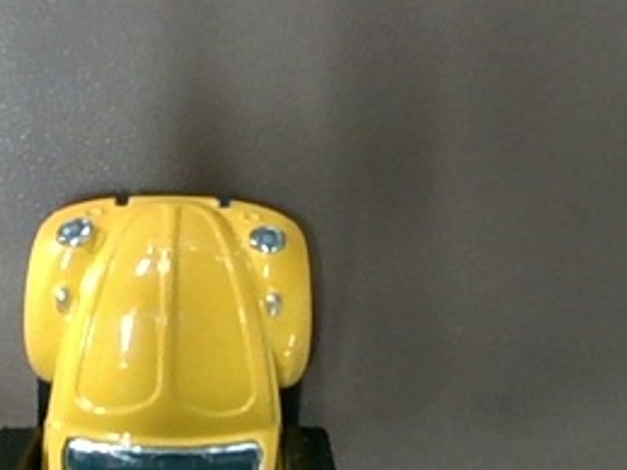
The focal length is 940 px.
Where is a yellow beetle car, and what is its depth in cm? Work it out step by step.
Position in the image: (170, 301)
Endpoints: (44, 445), (279, 445)
Span in pixels = 279 - 44 = 235 px
True span ~ 3.5 cm
Depth = focal length * true span / span in pixels = 940 * 3.5 / 235 = 14.0 cm
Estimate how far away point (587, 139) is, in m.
0.162
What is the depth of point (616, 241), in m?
0.164
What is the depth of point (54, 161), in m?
0.162
